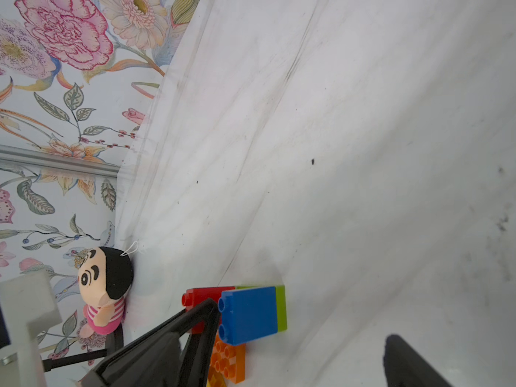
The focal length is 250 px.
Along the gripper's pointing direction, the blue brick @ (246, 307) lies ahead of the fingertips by 6 centimetres.
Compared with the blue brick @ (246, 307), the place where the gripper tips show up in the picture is lower.
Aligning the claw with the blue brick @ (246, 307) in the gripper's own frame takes 2 centimetres left and 4 centimetres down.
